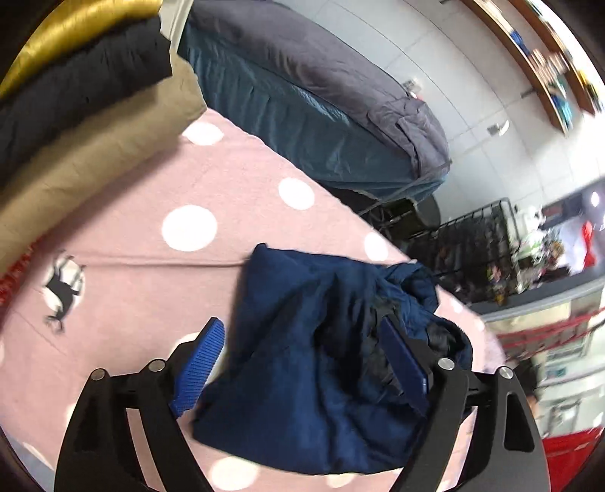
closest to lens, pixel (165,215) or pixel (285,216):
pixel (165,215)
Euclidean pixel (210,182)–the grey-blue mattress located at (310,98) (centimetres):
66.7
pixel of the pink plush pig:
Not visible
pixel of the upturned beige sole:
No upturned beige sole visible
